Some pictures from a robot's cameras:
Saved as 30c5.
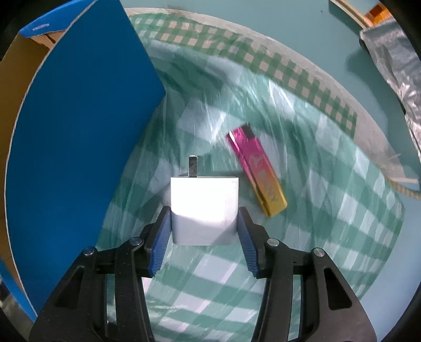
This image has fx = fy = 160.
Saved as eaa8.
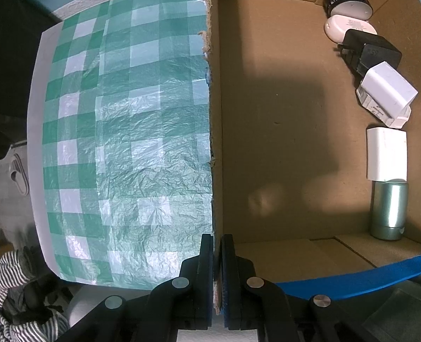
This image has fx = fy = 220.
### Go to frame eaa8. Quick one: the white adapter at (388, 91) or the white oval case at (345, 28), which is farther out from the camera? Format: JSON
{"value": "white oval case"}

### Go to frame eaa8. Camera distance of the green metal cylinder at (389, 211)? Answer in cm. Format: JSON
{"value_cm": 16.5}

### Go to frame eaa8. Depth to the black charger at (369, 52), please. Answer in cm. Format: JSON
{"value_cm": 14.9}

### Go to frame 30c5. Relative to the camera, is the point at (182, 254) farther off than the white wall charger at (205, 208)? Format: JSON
{"value": true}

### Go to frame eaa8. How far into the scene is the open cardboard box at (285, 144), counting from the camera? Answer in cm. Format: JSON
{"value_cm": 20.1}

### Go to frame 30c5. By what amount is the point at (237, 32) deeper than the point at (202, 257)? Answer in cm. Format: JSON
{"value_cm": 29.1}

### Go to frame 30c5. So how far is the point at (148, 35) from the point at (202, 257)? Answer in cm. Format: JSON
{"value_cm": 73.3}

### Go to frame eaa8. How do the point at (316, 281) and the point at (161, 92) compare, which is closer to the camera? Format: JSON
{"value": "point at (316, 281)"}

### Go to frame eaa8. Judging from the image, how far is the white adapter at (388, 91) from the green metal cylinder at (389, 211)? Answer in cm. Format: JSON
{"value_cm": 12.1}

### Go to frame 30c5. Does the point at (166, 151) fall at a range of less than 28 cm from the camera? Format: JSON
{"value": true}

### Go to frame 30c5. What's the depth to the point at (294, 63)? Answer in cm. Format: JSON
{"value_cm": 42.9}

